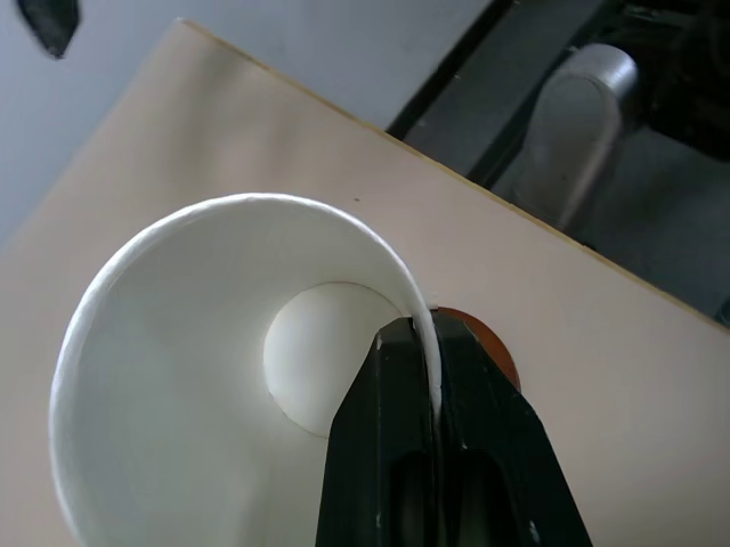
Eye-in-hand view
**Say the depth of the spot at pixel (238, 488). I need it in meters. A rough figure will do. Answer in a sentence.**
In this image, the depth of the spot at pixel (238, 488) is roughly 0.11 meters.

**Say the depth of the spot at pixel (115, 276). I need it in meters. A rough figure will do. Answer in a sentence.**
In this image, the depth of the spot at pixel (115, 276) is roughly 0.07 meters.

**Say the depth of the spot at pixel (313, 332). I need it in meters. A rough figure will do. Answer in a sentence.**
In this image, the depth of the spot at pixel (313, 332) is roughly 0.14 meters.

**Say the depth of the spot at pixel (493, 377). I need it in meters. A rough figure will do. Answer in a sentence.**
In this image, the depth of the spot at pixel (493, 377) is roughly 0.07 meters.

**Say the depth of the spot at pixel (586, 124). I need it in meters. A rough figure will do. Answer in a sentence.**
In this image, the depth of the spot at pixel (586, 124) is roughly 0.41 meters.

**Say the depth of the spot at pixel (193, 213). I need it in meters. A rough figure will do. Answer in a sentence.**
In this image, the depth of the spot at pixel (193, 213) is roughly 0.07 meters.

